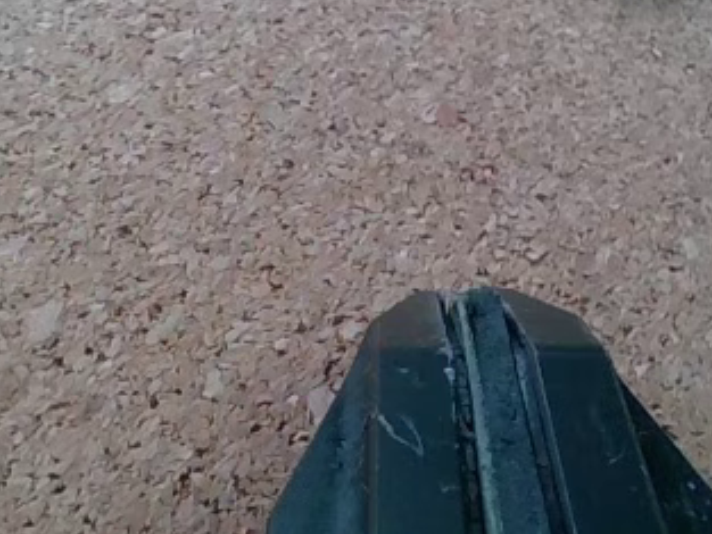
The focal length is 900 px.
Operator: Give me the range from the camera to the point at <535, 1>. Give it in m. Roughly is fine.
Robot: The point at <535, 1> sits about 0.15 m away.
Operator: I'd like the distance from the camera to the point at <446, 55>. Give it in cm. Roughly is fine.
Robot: The camera is 14 cm from the point at <446, 55>.
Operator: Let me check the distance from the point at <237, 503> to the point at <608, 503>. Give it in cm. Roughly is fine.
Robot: 4 cm or so.
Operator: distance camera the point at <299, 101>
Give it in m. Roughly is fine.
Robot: About 0.13 m from the camera.
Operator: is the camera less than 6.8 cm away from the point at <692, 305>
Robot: No.
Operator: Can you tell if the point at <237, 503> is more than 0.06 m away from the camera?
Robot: Yes.
